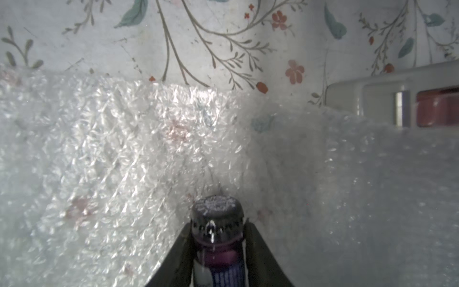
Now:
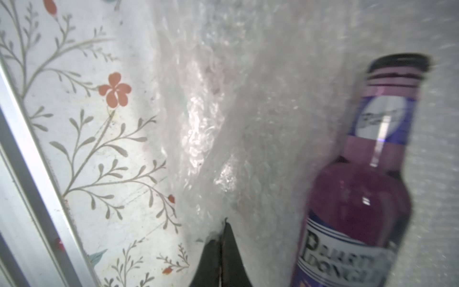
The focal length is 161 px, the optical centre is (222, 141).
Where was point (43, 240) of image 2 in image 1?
out of view
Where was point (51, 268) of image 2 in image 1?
out of view
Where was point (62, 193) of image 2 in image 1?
out of view
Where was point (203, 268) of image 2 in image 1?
on the gripper
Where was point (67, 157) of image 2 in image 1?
out of view
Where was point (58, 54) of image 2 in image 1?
out of view
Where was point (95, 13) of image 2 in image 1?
out of view
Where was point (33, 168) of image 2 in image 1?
out of view
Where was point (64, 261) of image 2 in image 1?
out of view
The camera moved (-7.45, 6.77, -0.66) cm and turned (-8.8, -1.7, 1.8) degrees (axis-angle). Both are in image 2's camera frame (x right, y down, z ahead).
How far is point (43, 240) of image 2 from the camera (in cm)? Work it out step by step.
Same point in image 1: out of view, so can't triangulate
Depth by eye ≈ 11.0 cm
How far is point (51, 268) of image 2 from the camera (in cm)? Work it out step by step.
Same point in image 1: out of view, so can't triangulate
Depth by eye ≈ 11.5 cm
